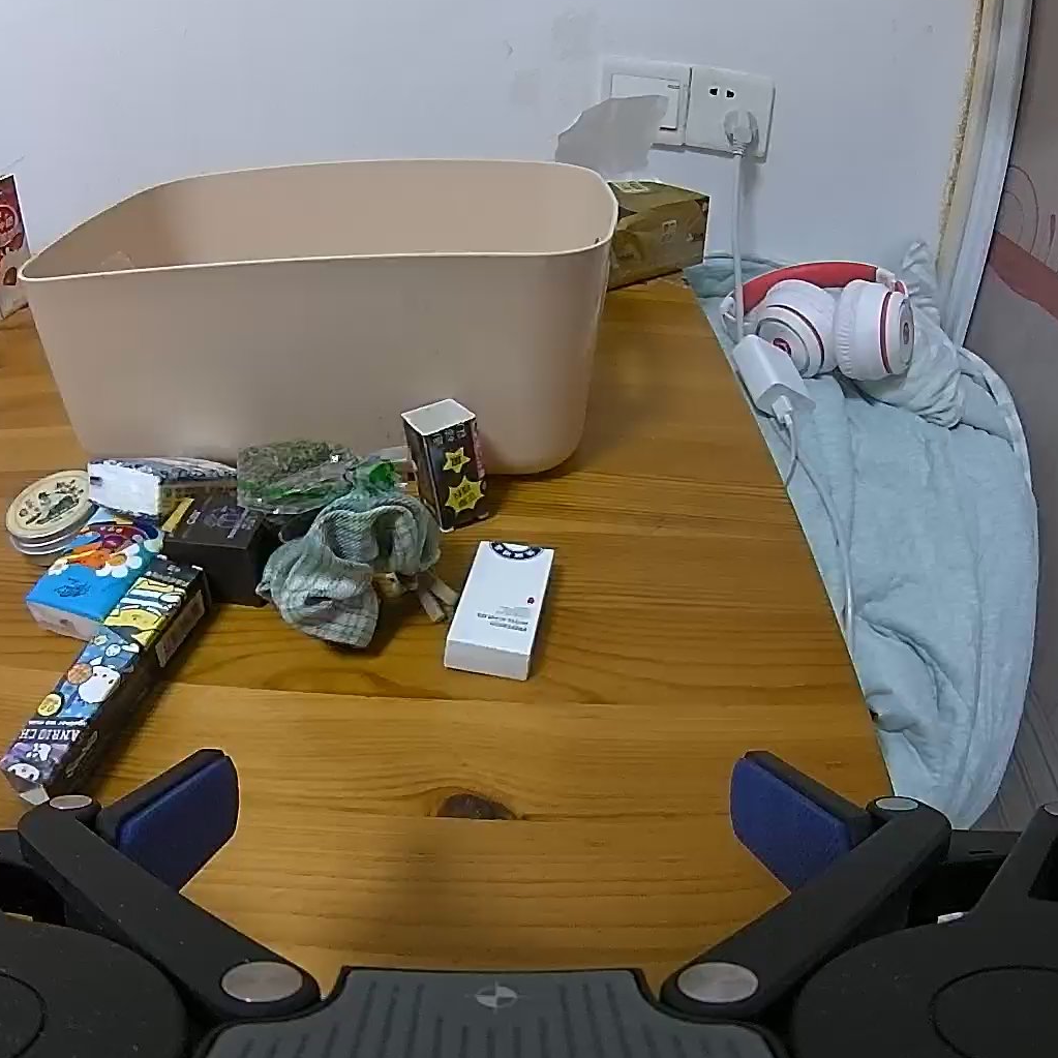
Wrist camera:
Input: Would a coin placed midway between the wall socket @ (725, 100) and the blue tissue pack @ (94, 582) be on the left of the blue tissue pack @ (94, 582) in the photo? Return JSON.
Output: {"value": "no"}
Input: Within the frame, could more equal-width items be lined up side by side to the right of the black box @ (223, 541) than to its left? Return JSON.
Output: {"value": "yes"}
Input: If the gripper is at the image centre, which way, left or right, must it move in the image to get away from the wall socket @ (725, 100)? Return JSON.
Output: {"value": "left"}
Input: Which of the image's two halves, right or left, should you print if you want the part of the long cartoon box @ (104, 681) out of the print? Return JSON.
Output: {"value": "right"}
